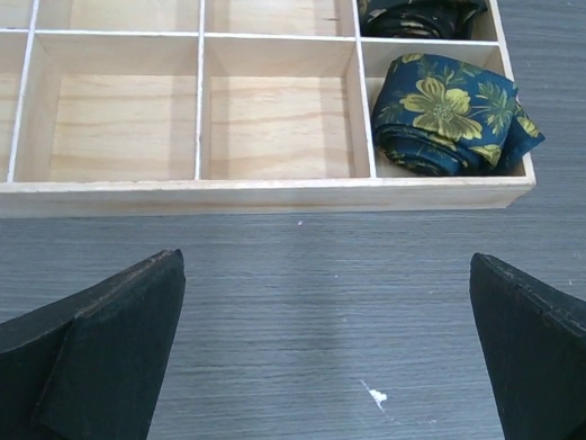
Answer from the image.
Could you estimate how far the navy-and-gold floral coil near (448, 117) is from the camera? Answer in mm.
approximately 299 mm
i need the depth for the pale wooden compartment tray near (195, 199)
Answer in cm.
approximately 31.8 cm
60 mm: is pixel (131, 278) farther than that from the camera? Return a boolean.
true
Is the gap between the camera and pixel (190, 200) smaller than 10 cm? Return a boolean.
false
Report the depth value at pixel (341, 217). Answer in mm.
approximately 351 mm
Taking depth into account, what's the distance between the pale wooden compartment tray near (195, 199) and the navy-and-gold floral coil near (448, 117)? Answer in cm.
approximately 17.0 cm
